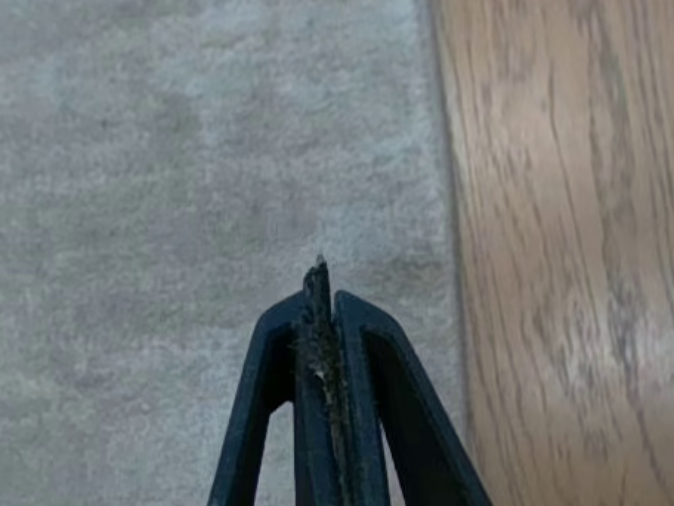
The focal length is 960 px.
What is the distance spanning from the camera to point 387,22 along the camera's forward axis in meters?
0.656

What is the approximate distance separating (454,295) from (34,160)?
28.9 cm

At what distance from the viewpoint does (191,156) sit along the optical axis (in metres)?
0.630

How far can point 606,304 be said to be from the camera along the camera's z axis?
636mm

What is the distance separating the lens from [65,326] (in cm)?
60.2

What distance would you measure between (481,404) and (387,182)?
0.156 metres

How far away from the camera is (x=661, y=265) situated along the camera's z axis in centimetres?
64.3

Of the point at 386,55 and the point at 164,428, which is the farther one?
the point at 386,55

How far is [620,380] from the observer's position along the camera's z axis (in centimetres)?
62.7

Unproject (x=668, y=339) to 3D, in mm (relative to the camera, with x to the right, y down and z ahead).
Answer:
(211, 58, 634)

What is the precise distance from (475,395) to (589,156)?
17.5cm

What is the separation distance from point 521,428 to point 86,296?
0.965ft

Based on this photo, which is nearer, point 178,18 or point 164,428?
point 164,428

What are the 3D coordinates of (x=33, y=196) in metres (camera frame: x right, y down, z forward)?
(-0.202, -0.037, 0.618)

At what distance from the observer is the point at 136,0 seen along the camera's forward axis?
0.649 meters

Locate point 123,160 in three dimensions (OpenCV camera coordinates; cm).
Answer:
(-14.3, -6.0, 62.7)

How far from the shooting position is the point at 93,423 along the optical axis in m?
0.590

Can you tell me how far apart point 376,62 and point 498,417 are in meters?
0.246

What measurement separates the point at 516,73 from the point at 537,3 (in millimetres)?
50

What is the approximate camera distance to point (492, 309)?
631 mm

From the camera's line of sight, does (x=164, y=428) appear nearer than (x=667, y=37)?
Yes
